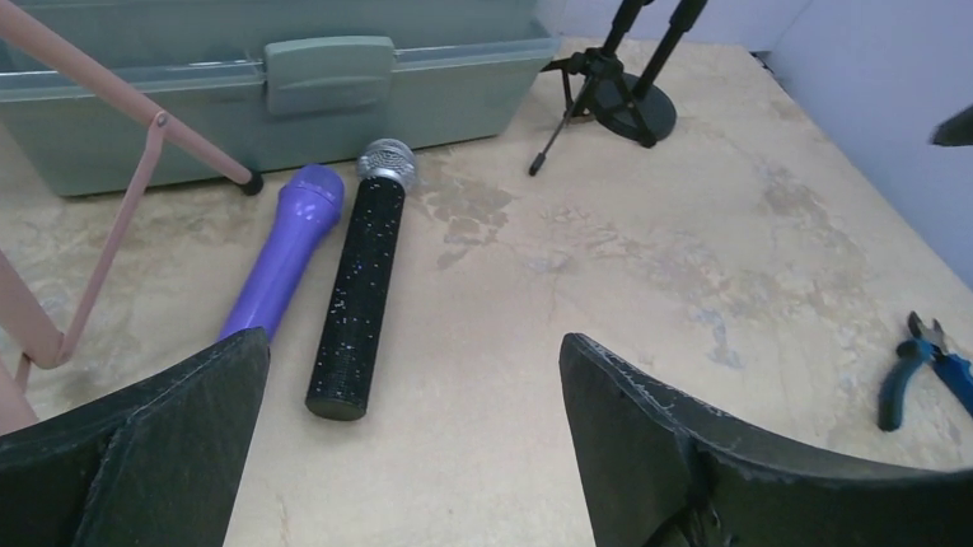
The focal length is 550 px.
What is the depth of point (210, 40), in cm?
35.4
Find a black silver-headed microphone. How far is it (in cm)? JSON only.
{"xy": [337, 394], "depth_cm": 33.4}
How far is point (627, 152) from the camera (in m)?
0.60
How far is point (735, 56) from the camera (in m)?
0.79
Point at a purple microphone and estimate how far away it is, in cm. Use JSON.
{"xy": [312, 195], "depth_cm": 40.5}
